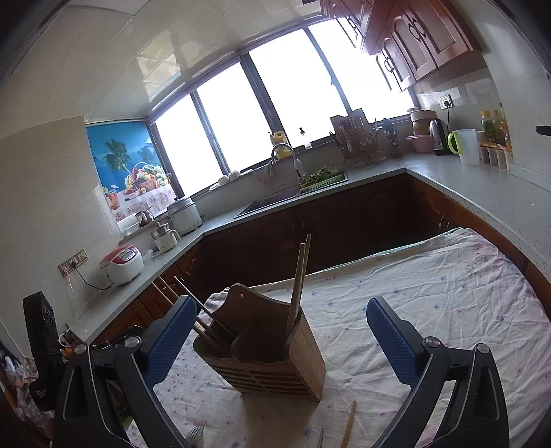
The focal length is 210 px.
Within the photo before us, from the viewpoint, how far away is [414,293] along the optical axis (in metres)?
0.335

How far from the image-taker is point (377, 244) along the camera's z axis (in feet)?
4.004

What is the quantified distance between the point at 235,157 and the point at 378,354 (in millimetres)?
2076

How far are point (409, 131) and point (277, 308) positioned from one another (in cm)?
164.1

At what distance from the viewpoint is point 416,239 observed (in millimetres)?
1120

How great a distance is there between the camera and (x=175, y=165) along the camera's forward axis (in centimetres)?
217.5

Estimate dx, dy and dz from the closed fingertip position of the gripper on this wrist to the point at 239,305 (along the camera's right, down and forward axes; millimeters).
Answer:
(-54, 55, 139)

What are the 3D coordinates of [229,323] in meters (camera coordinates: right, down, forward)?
(-0.074, 0.128, 0.288)

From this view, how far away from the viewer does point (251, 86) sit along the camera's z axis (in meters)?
1.629

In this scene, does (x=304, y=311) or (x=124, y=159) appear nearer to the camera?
(x=304, y=311)

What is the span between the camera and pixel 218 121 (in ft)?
6.160

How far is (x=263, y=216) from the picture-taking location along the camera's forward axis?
52.41 inches

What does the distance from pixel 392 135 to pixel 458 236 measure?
3.757 feet

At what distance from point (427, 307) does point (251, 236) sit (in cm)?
121.5

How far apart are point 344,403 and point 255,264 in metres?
1.319

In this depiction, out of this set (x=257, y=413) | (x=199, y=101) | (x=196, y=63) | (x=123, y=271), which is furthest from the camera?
(x=199, y=101)

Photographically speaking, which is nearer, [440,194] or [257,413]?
[257,413]

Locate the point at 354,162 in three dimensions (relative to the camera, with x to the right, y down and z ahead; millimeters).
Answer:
(548, -542, 1423)

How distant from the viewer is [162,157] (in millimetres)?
2087

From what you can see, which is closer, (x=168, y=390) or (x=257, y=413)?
(x=257, y=413)

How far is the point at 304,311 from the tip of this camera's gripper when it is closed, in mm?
332

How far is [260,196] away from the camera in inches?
73.15

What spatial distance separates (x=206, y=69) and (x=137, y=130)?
1016 mm

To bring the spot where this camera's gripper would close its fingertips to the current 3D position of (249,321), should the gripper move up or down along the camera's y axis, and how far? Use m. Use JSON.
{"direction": "down", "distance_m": 0.079}

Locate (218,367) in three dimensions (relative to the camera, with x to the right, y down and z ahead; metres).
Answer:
(-0.088, 0.186, 0.252)

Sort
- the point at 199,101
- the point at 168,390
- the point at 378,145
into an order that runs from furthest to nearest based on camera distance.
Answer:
the point at 199,101
the point at 378,145
the point at 168,390

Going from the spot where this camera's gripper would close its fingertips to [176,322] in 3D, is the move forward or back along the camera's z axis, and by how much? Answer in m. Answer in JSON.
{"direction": "back", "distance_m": 0.042}
